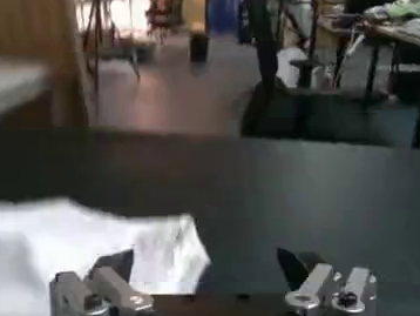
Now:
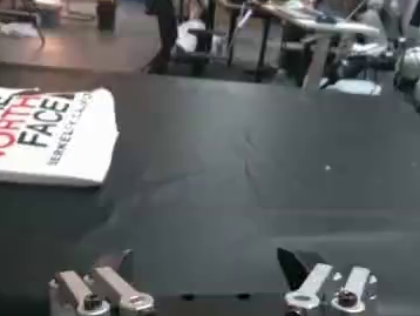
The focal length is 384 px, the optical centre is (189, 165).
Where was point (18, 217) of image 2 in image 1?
out of view
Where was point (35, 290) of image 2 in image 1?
out of view
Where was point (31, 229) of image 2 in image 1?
out of view
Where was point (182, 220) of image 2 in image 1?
out of view
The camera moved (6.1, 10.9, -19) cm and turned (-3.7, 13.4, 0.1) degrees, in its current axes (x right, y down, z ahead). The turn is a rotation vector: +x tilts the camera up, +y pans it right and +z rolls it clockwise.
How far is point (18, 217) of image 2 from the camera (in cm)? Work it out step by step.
In image 1: out of view, so can't triangulate
Estimated depth: about 35.4 cm
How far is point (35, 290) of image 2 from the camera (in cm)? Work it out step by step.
In image 1: out of view, so can't triangulate
Estimated depth: about 28.1 cm
